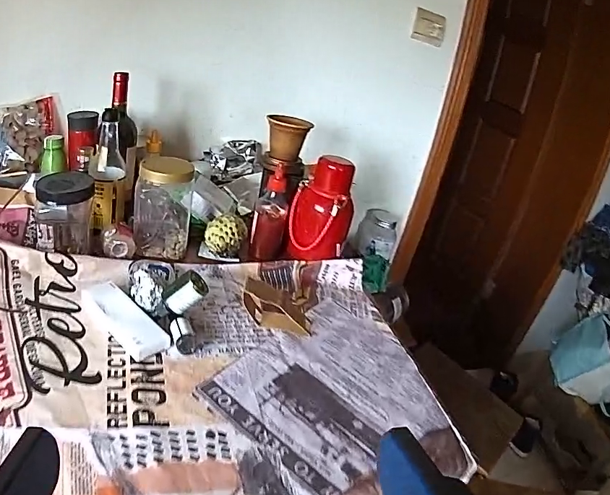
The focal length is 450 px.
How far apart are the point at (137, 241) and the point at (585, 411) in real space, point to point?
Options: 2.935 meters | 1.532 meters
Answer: 1.532 meters
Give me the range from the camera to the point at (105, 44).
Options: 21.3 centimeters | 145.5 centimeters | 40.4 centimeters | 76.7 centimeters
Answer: 76.7 centimeters
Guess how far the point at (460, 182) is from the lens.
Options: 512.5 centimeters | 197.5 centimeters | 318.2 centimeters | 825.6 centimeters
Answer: 197.5 centimeters
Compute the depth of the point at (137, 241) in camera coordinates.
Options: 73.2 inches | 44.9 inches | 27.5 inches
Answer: 27.5 inches
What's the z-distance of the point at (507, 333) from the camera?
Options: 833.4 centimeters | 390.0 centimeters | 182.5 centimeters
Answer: 182.5 centimeters
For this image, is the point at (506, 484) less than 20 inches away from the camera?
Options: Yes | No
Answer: No
